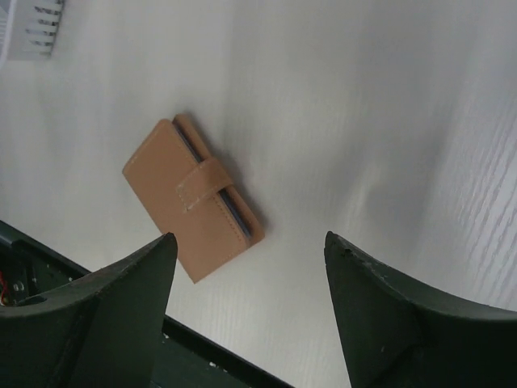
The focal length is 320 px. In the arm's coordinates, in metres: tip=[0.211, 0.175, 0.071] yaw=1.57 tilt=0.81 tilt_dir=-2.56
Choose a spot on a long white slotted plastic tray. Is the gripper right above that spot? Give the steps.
Long white slotted plastic tray: at (29, 22)
Where the gripper would land: (299, 210)
Offset right in the image ~ -0.219 m
Offset up in the image ~ 0.131 m
Image right, in the arm's axes = (cos(yaw), sin(yaw)) = (cos(1.57), sin(1.57)) = (0.001, 1.000)
Image up, in the arm's axes = (-sin(yaw), cos(yaw)) = (-1.000, 0.001)
Move = offset right * image right + offset up * image up = -0.219 * (0.001, 1.000) + 0.131 * (-1.000, 0.001) = (-0.131, -0.219) m
Target = tip + move = (0.211, 0.175) + (-0.131, -0.219) = (0.080, -0.044) m
Length of the move = sqrt((-0.131)**2 + (-0.219)**2) = 0.255 m
Lined up (within 0.02 m)? 0.255 >= 0.02, so no
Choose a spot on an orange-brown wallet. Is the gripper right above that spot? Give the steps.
Orange-brown wallet: at (180, 183)
Where the gripper would land: (299, 210)
Offset right in the image ~ -0.078 m
Offset up in the image ~ 0.013 m
Image right, in the arm's axes = (cos(yaw), sin(yaw)) = (cos(1.57), sin(1.57)) = (0.001, 1.000)
Image up, in the arm's axes = (-sin(yaw), cos(yaw)) = (-1.000, 0.001)
Move = offset right * image right + offset up * image up = -0.078 * (0.001, 1.000) + 0.013 * (-1.000, 0.001) = (-0.013, -0.078) m
Target = tip + move = (0.211, 0.175) + (-0.013, -0.078) = (0.198, 0.097) m
Length of the move = sqrt((-0.013)**2 + (-0.078)**2) = 0.079 m
Lined up (within 0.02 m)? 0.079 >= 0.02, so no
